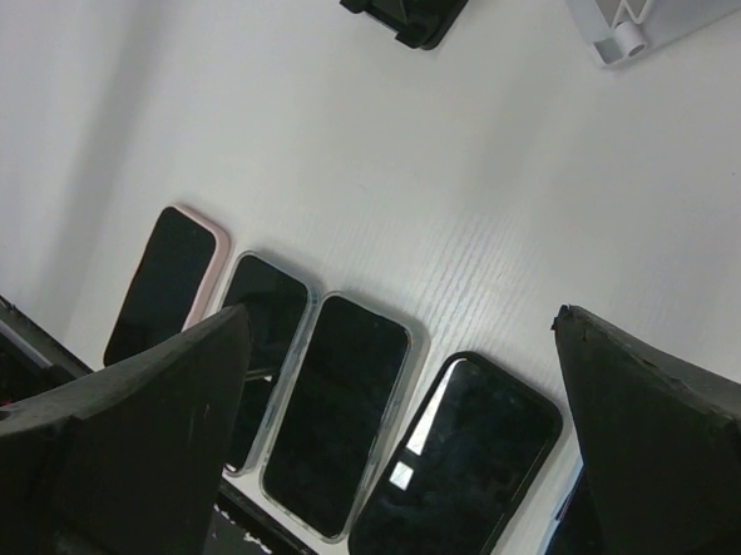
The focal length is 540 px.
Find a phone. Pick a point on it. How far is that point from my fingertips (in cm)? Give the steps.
Where the fingertips would meet: pixel (401, 317), depth ≈ 15.0 cm
Phone: pixel (474, 447), depth ≈ 30.6 cm
Forward = object depth - fingertip depth = 30.6 - 15.0 = 15.6 cm
Right of the fingertips ≈ 4.0 cm
Down from the fingertips ≈ 9.2 cm
Distance = √(forward² + right² + down²) = √(15.6² + 4.0² + 9.2²) = 18.5 cm
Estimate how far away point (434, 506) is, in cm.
31.3
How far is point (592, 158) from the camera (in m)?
0.30
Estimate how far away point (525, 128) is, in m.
0.32
